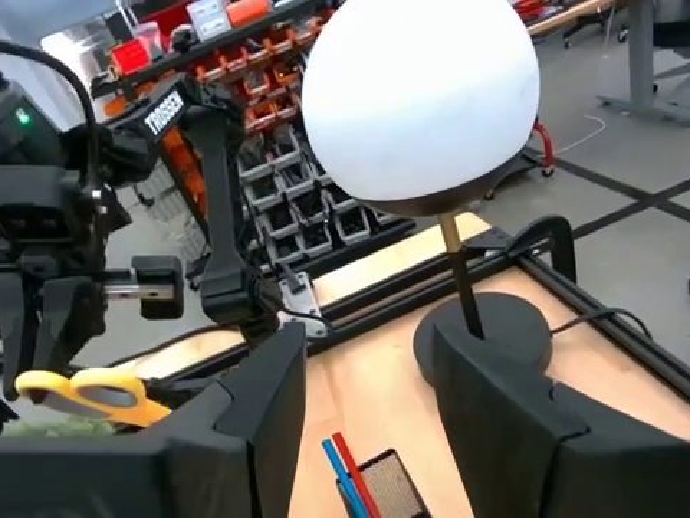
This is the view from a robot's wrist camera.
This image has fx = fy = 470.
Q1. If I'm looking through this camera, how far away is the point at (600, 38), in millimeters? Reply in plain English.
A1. It's about 4075 millimeters away.

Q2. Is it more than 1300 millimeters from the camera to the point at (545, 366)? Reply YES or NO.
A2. NO

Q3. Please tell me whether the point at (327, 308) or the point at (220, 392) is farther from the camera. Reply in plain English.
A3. I'd go with the point at (327, 308).

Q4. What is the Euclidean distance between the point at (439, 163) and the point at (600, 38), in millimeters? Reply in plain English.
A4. About 4656 millimeters.

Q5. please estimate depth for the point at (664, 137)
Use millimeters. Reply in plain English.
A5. The depth is 2441 millimeters.

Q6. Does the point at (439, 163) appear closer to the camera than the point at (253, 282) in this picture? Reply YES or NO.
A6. YES

